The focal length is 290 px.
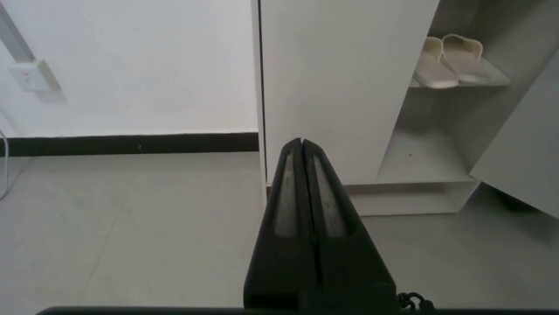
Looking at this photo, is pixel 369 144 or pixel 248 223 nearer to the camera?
pixel 369 144

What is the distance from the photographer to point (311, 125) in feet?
1.77

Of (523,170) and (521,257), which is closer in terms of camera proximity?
(523,170)

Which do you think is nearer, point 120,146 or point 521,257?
point 521,257

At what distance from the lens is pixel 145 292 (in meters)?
0.66

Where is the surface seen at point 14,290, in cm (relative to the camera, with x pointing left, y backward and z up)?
(60.9, -66.2, -30.0)

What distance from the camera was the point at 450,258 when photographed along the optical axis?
708mm

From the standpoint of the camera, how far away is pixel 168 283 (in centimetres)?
67.0

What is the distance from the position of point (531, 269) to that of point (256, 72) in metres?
0.80

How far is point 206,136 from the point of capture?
2.951ft

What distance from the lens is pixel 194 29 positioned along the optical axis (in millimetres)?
692

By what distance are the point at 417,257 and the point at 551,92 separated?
440 mm

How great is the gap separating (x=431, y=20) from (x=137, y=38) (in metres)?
0.65

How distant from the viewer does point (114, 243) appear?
2.405ft

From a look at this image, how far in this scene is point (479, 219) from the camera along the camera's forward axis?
0.78 m

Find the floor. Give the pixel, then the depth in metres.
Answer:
(131, 228), 0.761 metres

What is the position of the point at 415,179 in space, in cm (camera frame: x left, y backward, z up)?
(-33.1, -68.5, -4.6)

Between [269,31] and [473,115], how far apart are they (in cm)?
57.7
